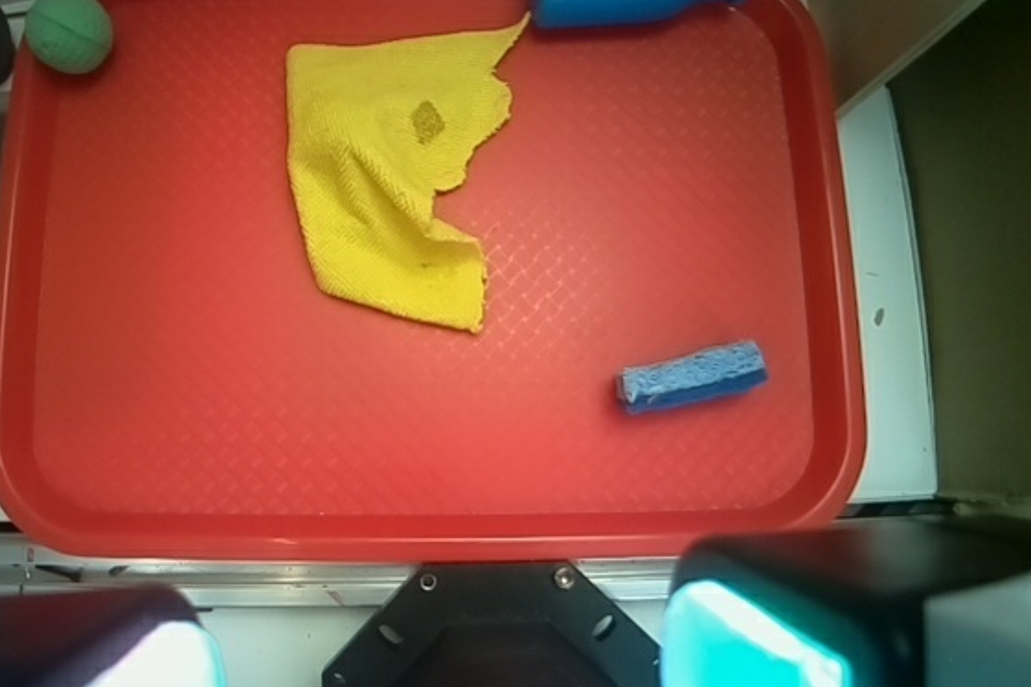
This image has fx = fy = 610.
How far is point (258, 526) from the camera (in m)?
0.298
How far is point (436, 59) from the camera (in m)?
0.324
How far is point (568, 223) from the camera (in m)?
0.321
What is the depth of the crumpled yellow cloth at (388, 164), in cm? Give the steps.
Actual size ~ 14.8 cm
Edge pixels: (367, 305), (408, 40)
Size in the image = sqrt((408 - 367)**2 + (305 - 40)**2) = 268 px
Depth = focal length * actual size / size in the image = 610 * 14.8 / 268 = 33.7 cm
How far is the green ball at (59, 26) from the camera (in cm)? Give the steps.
Actual size ~ 4.4 cm
Edge pixels: (30, 11), (109, 51)
Size in the image = sqrt((109 - 30)**2 + (51 - 11)**2) = 89 px
Depth = focal length * actual size / size in the image = 610 * 4.4 / 89 = 30.2 cm
